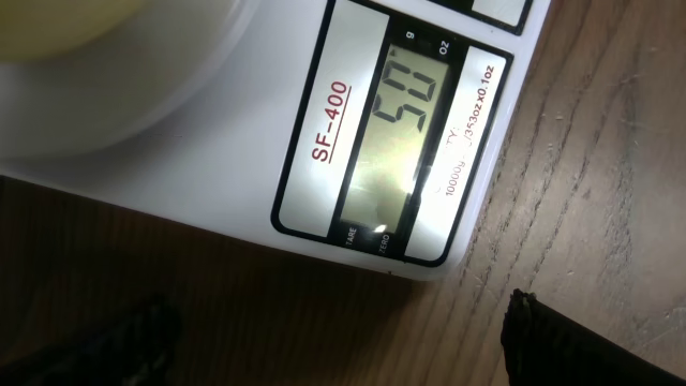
the pale-yellow bowl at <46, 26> lateral offset from jaws:
6.2 centimeters to the left
Hand cam up/down from the gripper's centerline for the pale-yellow bowl:
up
wrist cam up-down from the tool axis to the display at <413, 75>:
5.9 centimeters up
